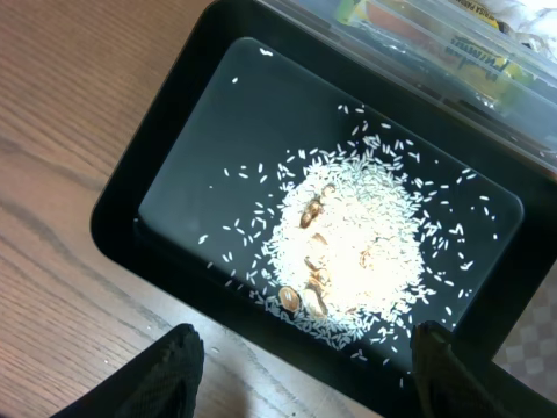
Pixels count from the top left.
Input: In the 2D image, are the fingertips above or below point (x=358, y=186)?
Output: Below
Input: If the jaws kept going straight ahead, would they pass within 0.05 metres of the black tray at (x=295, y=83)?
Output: Yes
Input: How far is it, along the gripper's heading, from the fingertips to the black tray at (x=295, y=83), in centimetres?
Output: 21.1
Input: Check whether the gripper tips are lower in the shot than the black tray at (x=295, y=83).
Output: Yes
